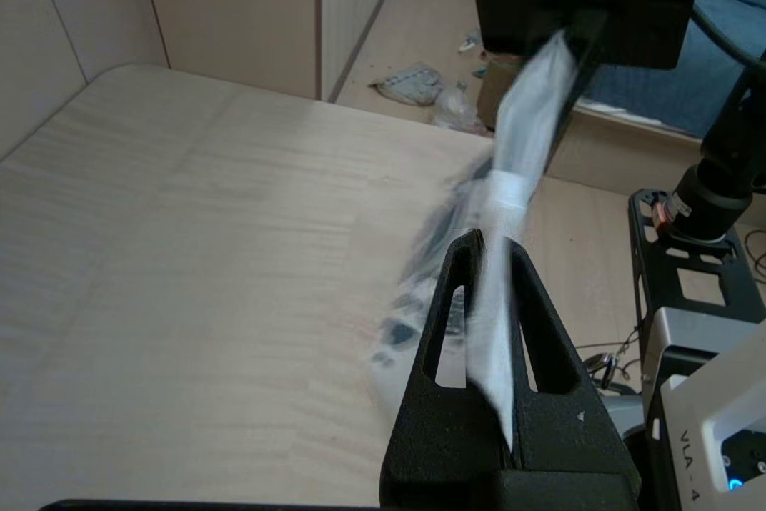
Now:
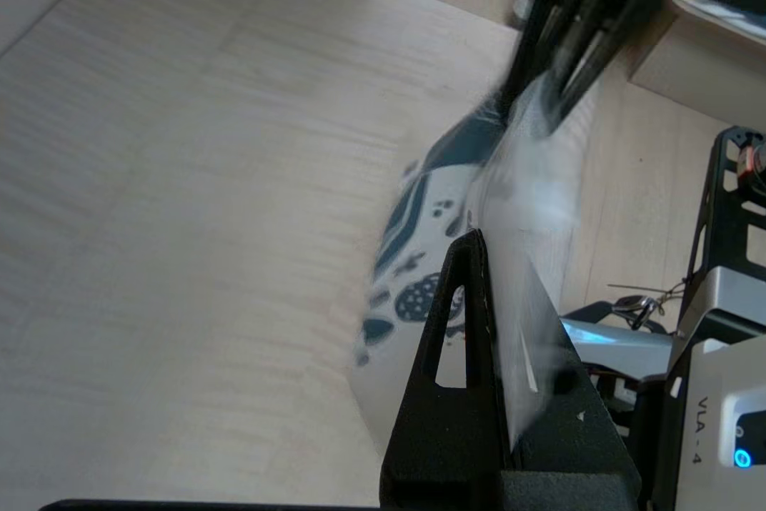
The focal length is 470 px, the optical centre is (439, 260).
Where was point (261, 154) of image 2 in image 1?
[223, 254]
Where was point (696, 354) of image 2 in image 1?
[665, 392]
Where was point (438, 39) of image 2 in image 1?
[373, 141]
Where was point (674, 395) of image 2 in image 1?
[656, 437]
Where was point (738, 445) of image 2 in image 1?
[729, 474]
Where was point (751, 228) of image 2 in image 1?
[680, 270]
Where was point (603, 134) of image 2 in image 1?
[532, 223]
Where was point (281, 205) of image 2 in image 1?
[248, 296]
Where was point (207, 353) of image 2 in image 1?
[185, 448]
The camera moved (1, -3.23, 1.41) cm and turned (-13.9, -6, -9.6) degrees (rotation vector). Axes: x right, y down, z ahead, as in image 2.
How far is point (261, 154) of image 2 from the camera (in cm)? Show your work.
In image 1: (223, 254)
Lens distortion: small
With the camera's turn undone = (223, 254) rotated by (13.9, 6, 9.6) degrees = (286, 108)
Disparity in y = 108 - 154 = -46 px
Pixels from centre = 108 - 260 = -152 px
Depth = (focal length * move down - pixels from centre * move ahead) / disparity = (470 * (-3.23) - (-152) * 1.41) / (-46) = (-1518.1 - (-214.32)) / (-46) = -1303.78 / (-46) = 28.3 cm
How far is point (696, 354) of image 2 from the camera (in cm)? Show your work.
In image 1: (665, 392)
Lens distortion: small
With the camera's turn undone = (665, 392) rotated by (13.9, 6, 9.6) degrees = (700, 319)
Disparity in y = 319 - 354 = -35 px
Pixels from centre = 319 - 260 = 59 px
Depth = (focal length * move down - pixels from centre * move ahead) / disparity = (470 * (-3.23) - 59 * 1.41) / (-35) = (-1518.1 - 83.19) / (-35) = -1601.29 / (-35) = 45.8 cm
